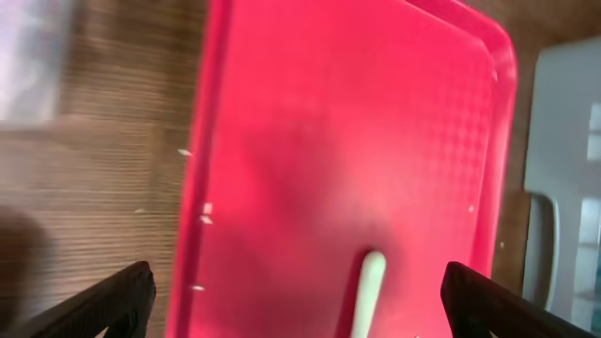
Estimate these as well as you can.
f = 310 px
Hey, is the hand aimed at the red tray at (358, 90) to within about 0.02 m?
[a] No [b] Yes
=> [a] No
How far forward, along the gripper's axis, is the red tray from the tips of the jaws?
[a] 0.090 m [b] 0.169 m
=> [b] 0.169 m
